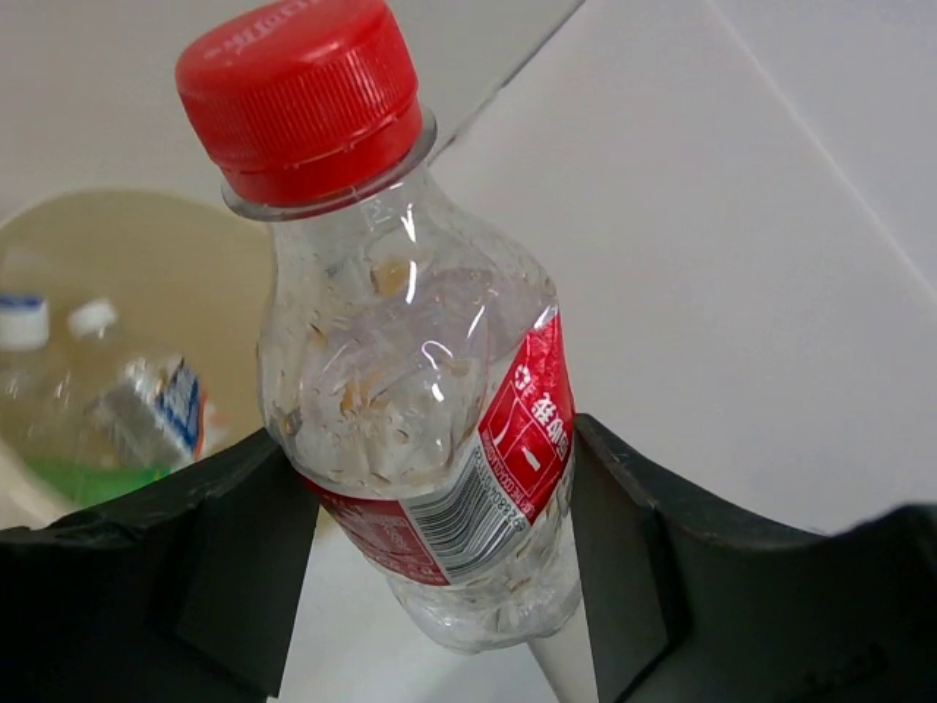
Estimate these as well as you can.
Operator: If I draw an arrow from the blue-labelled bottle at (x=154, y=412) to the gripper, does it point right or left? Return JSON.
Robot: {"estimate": "right"}
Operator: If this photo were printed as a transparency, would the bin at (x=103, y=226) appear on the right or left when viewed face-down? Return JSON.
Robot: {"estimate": "right"}
